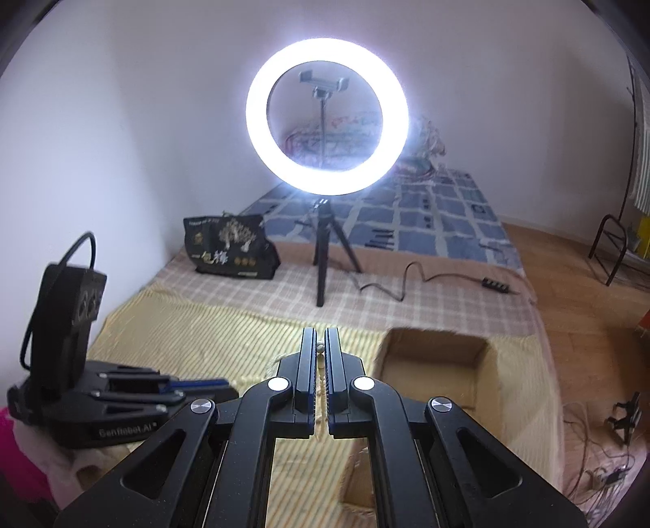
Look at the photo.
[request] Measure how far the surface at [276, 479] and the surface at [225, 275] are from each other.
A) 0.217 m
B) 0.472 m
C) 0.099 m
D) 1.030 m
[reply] B)
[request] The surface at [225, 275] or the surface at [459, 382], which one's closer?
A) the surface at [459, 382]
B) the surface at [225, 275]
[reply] A)
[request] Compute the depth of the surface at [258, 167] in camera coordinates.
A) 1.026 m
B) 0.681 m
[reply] A)
